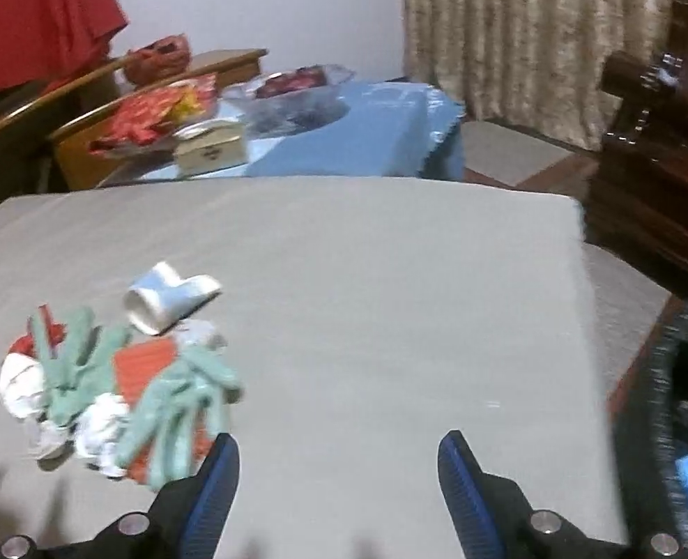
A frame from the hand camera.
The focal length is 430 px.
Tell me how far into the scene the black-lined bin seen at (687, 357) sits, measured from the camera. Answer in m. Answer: 0.286
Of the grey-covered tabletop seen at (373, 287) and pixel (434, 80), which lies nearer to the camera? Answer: grey-covered tabletop seen at (373, 287)
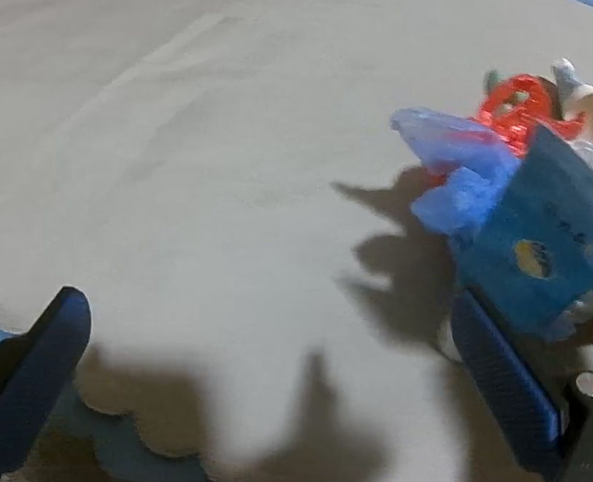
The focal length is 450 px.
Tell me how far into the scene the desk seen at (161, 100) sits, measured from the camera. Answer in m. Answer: 0.302
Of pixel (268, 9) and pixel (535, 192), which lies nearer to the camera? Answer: pixel (535, 192)
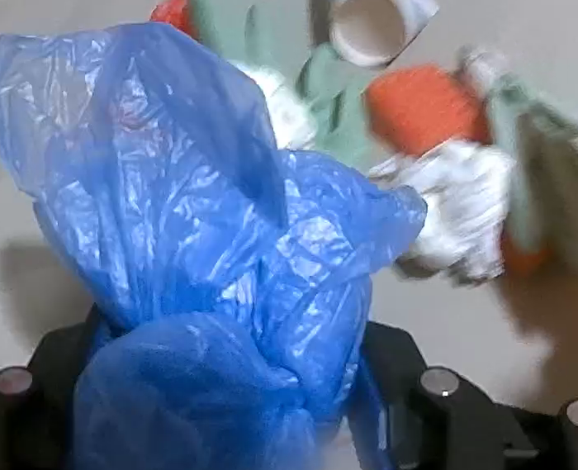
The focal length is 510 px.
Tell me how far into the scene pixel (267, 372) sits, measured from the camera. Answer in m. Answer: 0.084
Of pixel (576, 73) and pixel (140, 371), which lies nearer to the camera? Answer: pixel (140, 371)
